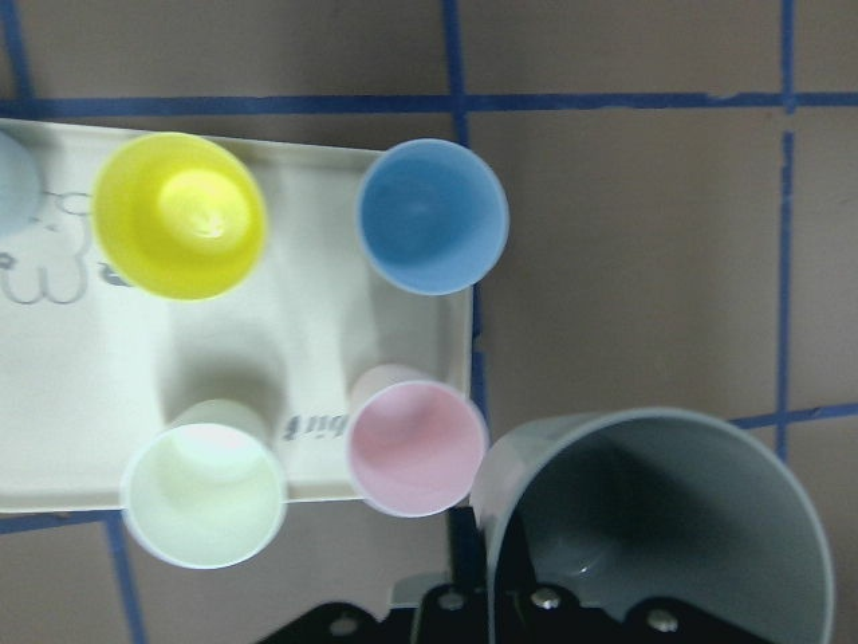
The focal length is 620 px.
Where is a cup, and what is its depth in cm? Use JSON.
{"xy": [433, 213], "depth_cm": 36.7}
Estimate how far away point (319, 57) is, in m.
0.360
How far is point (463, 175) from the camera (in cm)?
32.3
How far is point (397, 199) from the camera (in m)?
0.362
